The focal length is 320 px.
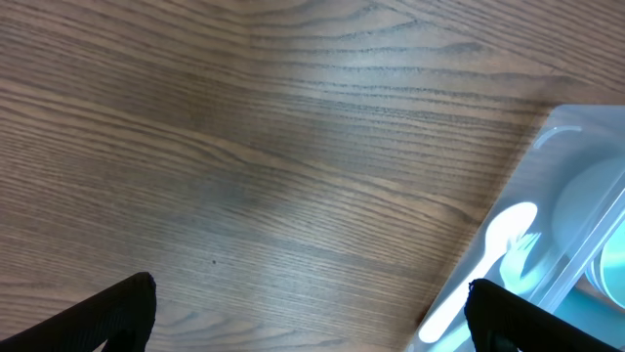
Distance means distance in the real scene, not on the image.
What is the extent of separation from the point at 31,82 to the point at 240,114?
5.64 inches

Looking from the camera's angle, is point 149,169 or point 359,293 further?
point 359,293

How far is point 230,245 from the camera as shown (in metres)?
0.267

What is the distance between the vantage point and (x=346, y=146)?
0.813ft

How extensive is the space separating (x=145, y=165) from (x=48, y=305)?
16.0 centimetres

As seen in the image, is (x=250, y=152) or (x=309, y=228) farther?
(x=309, y=228)

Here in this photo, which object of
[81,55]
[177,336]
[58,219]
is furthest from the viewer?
[177,336]

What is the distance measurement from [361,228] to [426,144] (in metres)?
0.087

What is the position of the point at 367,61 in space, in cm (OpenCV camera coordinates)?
(3.9, -8.4, 22.9)

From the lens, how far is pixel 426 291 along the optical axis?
11.68 inches

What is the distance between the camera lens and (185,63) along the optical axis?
8.68 inches

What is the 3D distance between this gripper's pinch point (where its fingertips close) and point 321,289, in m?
0.204

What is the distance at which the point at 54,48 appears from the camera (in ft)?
0.694

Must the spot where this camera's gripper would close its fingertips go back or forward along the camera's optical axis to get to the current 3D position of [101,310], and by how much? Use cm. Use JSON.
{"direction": "back", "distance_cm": 2.4}

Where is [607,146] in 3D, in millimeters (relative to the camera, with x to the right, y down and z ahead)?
(244, -26, 260)

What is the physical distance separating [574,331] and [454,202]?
0.217 meters

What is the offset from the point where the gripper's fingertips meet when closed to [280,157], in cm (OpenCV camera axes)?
(-2.5, -4.9, 15.2)

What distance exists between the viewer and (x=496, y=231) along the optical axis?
273 mm

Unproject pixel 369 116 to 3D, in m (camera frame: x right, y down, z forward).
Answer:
(0.043, -0.046, 0.242)

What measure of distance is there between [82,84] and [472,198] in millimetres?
312

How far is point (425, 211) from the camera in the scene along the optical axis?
27.1 centimetres

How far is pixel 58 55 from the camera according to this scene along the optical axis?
0.699 ft

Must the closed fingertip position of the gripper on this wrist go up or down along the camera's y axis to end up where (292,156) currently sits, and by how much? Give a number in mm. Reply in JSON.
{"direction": "up", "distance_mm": 49}

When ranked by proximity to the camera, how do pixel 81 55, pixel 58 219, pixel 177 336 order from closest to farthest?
pixel 81 55
pixel 58 219
pixel 177 336

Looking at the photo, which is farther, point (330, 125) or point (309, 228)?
point (309, 228)

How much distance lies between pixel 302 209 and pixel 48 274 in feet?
0.720

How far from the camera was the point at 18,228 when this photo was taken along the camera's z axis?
9.77 inches
